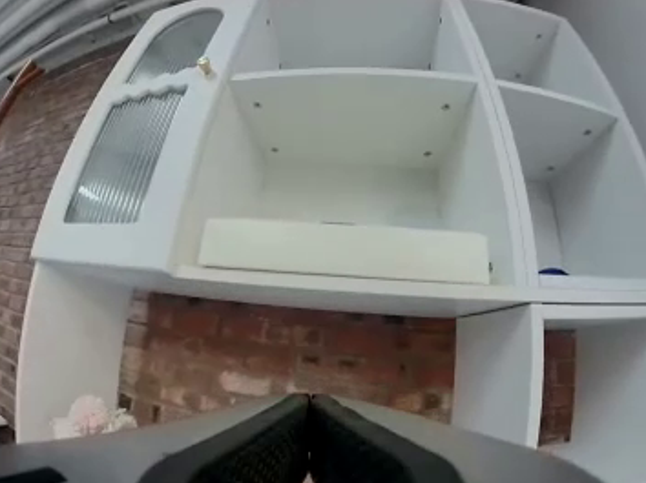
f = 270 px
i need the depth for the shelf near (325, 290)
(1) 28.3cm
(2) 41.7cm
1

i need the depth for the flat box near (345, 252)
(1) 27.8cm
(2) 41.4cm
1

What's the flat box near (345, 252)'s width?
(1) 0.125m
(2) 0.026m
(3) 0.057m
3

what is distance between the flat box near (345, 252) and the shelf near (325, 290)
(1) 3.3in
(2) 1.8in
2

